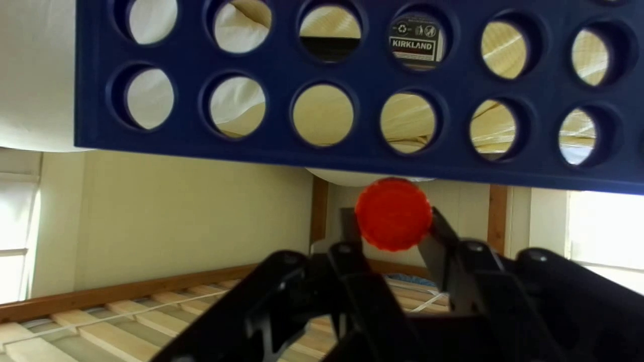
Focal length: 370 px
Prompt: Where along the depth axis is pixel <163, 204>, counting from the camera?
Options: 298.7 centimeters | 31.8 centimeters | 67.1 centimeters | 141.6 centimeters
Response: 141.6 centimeters

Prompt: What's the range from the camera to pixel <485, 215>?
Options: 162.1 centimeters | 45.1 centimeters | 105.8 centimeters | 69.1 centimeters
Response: 162.1 centimeters

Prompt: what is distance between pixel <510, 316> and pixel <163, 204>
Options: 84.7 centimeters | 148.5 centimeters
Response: 148.5 centimeters

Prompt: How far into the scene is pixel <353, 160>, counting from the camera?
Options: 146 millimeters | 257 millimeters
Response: 146 millimeters

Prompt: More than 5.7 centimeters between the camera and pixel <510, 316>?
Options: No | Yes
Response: Yes

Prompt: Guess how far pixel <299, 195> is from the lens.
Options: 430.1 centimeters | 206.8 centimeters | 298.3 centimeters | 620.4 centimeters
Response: 206.8 centimeters

